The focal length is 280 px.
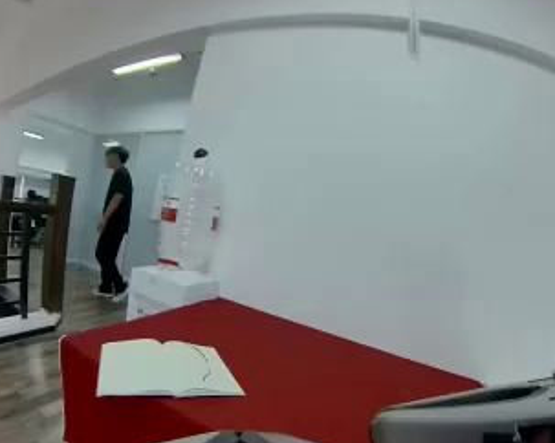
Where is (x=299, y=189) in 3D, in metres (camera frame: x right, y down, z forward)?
(0.093, -0.137, 1.212)

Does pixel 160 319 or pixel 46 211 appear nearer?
pixel 160 319

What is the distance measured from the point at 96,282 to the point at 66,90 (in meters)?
3.287

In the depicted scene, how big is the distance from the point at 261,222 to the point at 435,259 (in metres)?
0.725

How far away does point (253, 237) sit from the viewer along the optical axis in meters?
1.240

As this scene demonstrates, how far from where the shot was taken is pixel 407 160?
110.6cm

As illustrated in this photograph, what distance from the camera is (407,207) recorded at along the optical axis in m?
1.077

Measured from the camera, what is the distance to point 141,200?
4.126m

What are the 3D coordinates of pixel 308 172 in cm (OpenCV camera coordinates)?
(13.2, -20.7, 121.3)

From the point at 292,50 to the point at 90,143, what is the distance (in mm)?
4817

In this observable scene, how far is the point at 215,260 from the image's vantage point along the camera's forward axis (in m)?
1.279

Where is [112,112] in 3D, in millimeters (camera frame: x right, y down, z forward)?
(-2887, -2145, 4589)

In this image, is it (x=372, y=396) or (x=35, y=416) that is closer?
(x=372, y=396)

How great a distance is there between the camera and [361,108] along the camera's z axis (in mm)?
1192

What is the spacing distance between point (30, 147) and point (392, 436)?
5710mm

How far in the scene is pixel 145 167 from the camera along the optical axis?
13.786 ft

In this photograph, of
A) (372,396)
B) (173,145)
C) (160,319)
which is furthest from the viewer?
(173,145)

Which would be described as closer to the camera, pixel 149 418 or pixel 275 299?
pixel 149 418

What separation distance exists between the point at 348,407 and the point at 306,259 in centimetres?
67.8

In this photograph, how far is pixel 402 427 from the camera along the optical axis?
0.342 ft

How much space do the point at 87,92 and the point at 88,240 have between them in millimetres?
2676

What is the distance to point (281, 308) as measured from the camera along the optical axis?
3.787 feet

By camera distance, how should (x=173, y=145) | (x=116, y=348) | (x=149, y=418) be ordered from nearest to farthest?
1. (x=149, y=418)
2. (x=116, y=348)
3. (x=173, y=145)
